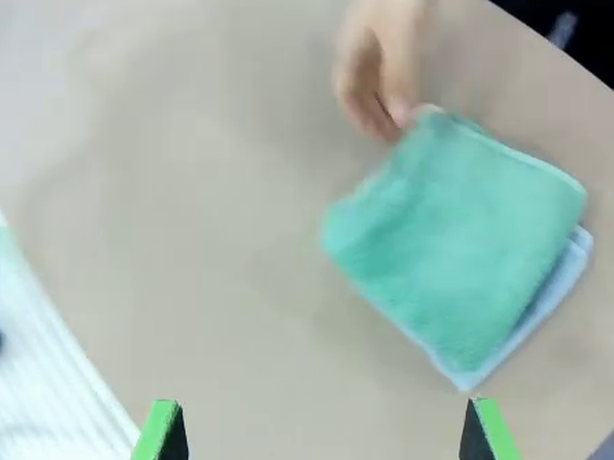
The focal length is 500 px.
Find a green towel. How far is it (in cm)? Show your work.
Position in the image: (451, 236)
Endpoints: (384, 165), (534, 294)
Span in pixels = sqrt((534 - 384)^2 + (294 - 165)^2) = 198 px
Real span: about 16.1 cm
Distance = focal length * real span / span in pixels = 500 * 16.1 / 198 = 40.7 cm
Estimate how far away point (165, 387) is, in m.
0.497
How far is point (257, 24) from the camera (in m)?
0.523
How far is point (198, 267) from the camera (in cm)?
50.3
